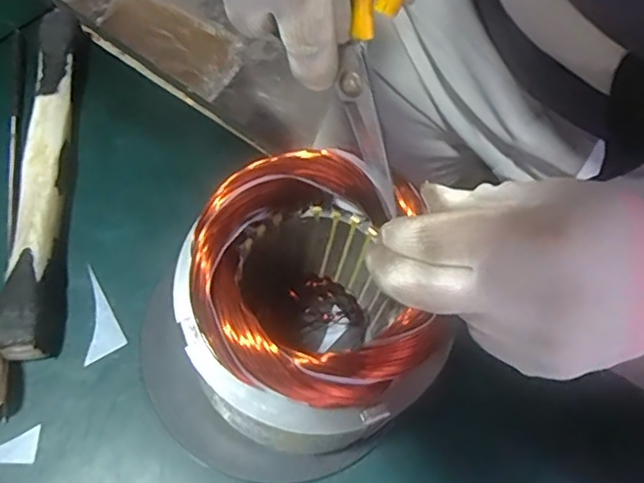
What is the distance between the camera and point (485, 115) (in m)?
0.468

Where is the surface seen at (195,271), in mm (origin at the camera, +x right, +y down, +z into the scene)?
(-61, 14, 287)

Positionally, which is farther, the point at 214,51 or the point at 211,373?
the point at 214,51

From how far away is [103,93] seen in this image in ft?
1.784

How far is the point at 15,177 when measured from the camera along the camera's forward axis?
479 millimetres

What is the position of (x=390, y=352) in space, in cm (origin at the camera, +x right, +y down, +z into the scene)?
(3.1, 5.0, 27.9)

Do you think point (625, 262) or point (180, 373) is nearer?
point (625, 262)

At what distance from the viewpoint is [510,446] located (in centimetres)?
43.2

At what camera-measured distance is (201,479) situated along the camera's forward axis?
1.364 feet

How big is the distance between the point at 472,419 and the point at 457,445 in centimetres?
2.1

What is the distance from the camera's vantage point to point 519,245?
0.803 feet

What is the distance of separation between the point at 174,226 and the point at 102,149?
3.85 inches

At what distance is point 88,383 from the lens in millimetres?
434

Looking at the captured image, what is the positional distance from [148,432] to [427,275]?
10.38 inches

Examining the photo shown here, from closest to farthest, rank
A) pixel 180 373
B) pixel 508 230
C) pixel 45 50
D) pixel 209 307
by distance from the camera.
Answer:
pixel 508 230 < pixel 209 307 < pixel 180 373 < pixel 45 50

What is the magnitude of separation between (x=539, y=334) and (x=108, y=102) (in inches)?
17.08

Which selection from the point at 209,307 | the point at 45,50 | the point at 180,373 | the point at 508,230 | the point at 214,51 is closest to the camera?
the point at 508,230

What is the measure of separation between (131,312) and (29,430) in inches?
4.17

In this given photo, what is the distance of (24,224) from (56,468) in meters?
0.180

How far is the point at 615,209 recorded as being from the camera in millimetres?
257

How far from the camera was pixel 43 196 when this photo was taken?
458 mm

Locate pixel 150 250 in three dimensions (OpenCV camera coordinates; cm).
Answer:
(-14.1, 0.7, 48.7)

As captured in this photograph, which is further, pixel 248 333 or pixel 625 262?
pixel 248 333
